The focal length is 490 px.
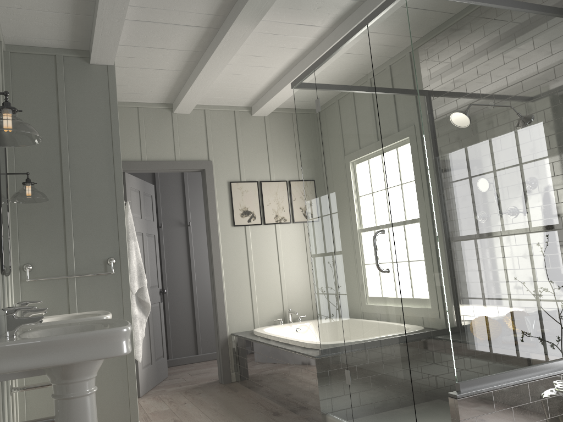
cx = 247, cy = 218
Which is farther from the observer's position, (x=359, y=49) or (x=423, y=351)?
(x=359, y=49)

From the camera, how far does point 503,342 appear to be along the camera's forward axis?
2.27 metres

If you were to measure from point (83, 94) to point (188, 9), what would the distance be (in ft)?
3.33

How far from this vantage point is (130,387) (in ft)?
11.1

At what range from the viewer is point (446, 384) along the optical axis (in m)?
2.20

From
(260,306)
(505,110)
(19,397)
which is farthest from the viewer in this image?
(260,306)

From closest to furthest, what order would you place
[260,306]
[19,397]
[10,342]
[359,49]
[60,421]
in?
[10,342], [60,421], [359,49], [19,397], [260,306]

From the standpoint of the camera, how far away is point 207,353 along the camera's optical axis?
599cm

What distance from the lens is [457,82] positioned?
93.4 inches

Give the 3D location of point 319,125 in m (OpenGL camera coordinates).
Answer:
(0.46, 0.60, -3.12)

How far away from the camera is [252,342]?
14.0ft

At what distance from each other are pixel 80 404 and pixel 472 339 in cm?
172

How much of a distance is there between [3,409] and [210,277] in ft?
8.68

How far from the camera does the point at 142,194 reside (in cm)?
505

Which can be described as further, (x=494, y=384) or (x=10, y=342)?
(x=494, y=384)

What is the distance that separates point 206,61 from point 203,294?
10.4 feet

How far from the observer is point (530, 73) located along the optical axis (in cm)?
257

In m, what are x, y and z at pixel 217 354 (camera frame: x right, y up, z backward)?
(-0.30, -1.33, -4.76)

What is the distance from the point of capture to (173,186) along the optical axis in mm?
6107

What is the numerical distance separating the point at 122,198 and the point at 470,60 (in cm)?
240

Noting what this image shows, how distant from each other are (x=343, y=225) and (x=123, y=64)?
223 cm

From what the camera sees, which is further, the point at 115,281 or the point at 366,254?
the point at 115,281

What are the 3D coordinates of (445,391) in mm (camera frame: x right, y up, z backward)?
(899, -786, -2208)
